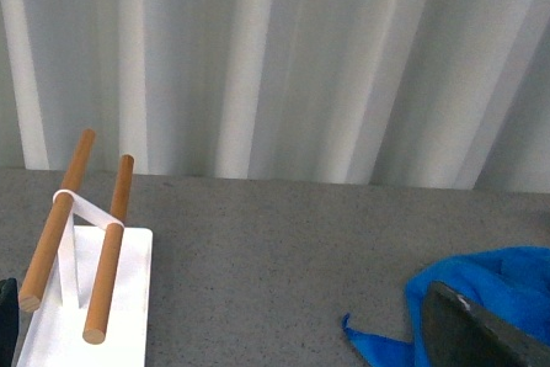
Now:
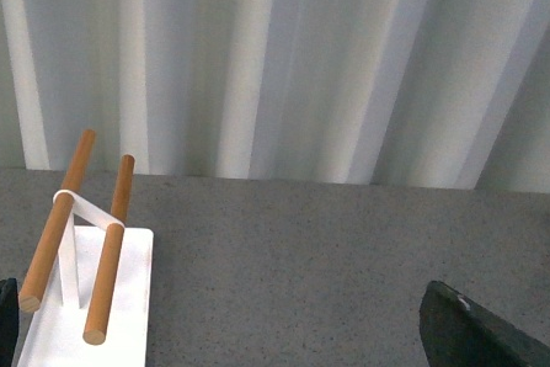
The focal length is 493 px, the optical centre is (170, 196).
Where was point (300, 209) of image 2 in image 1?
[299, 209]
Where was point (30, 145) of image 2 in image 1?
[29, 146]
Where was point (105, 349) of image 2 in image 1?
[104, 348]
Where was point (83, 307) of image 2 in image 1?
[82, 306]
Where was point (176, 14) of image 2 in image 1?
[175, 14]
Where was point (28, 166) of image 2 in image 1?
[28, 166]
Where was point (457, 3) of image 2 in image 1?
[455, 3]
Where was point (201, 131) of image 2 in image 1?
[200, 131]
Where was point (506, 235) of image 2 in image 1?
[504, 235]
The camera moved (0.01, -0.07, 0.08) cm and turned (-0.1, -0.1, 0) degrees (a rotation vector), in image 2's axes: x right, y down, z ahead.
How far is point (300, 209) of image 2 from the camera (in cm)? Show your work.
Same point in image 1: (299, 209)
Lens distortion: small
With the camera's turn undone = (299, 209) rotated by (0.1, 0.1, 0) degrees = (300, 208)
Parallax in y = 208 − 209 = -1 px, too small to triangulate
Depth by eye ≈ 66.2 cm
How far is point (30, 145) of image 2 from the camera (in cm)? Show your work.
Same point in image 1: (29, 146)
Lens distortion: small
With the camera's turn undone = (29, 146) rotated by (0.1, 0.1, 0) degrees = (30, 145)
Parallax in x = 30 − 30 = 0 px, too small to triangulate
Depth by eye ≈ 69.4 cm
